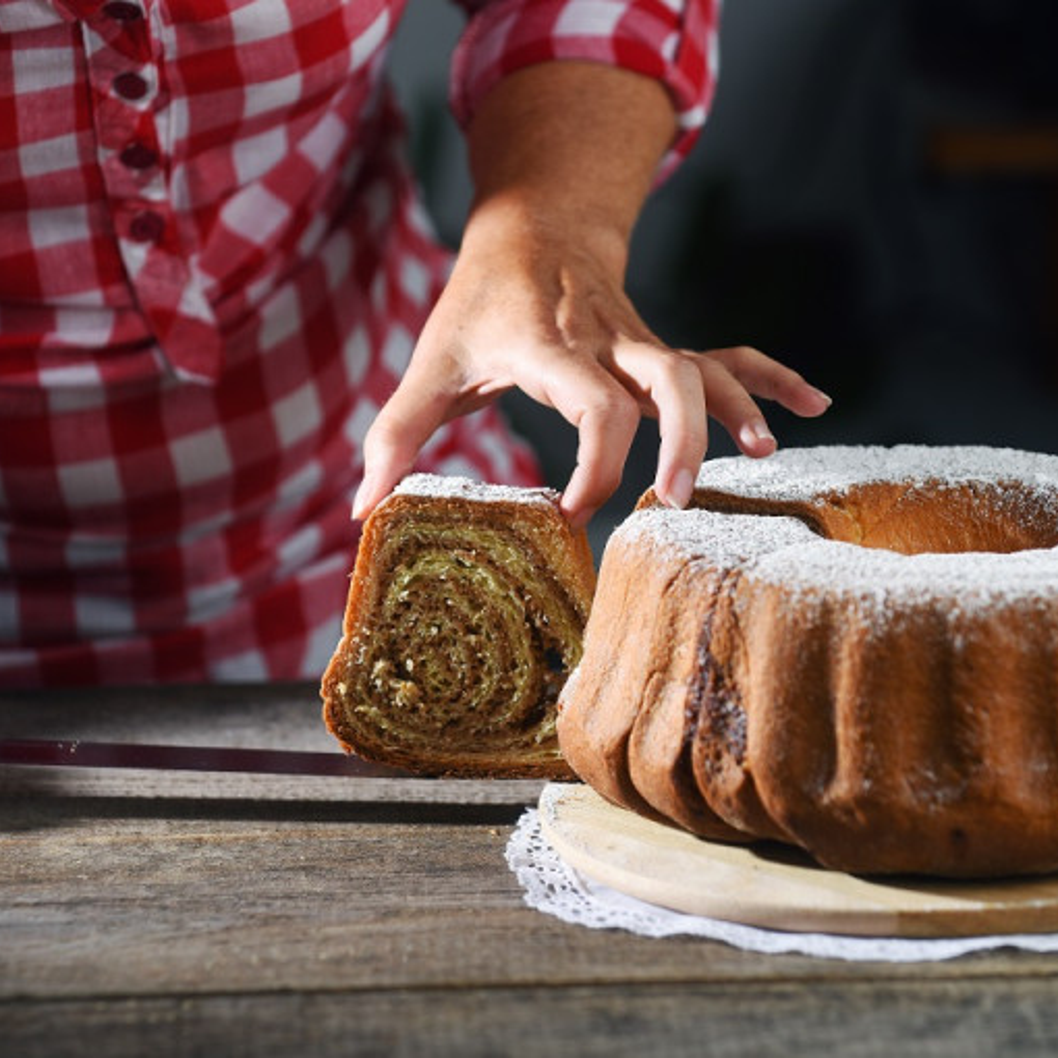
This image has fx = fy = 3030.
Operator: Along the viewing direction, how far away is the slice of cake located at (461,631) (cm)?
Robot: Depth: 111.6cm.
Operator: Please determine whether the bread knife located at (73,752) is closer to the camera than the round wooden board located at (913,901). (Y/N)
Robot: N
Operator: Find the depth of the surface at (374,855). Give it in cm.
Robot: 104.8cm from the camera.
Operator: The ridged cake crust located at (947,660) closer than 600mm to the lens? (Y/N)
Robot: N
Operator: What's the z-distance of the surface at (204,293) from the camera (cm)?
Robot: Around 130.2cm.
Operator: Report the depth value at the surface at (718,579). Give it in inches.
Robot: The depth is 39.5in.
